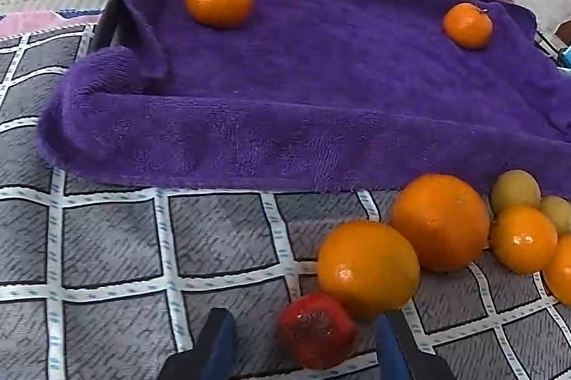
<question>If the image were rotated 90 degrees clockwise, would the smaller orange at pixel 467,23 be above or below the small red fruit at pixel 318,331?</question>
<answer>Below</answer>
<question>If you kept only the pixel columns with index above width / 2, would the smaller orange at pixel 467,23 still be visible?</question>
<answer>Yes</answer>
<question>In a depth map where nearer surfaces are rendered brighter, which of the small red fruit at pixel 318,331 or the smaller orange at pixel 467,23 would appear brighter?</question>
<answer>The small red fruit</answer>
